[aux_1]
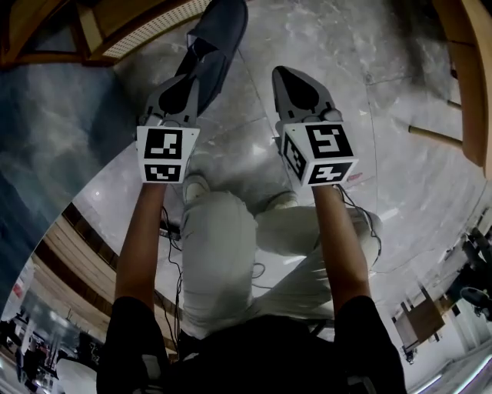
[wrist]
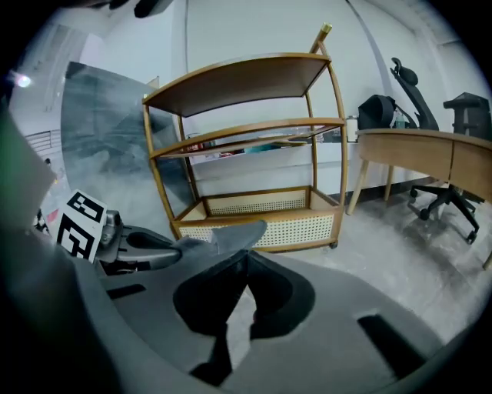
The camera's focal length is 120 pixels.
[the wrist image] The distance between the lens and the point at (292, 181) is 0.606 metres.
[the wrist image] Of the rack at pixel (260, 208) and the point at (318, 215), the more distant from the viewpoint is the rack at pixel (260, 208).
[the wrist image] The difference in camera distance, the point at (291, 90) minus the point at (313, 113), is -0.232 metres.
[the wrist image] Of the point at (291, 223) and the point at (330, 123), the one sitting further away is the point at (291, 223).
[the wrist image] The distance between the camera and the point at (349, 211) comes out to 0.533 metres.
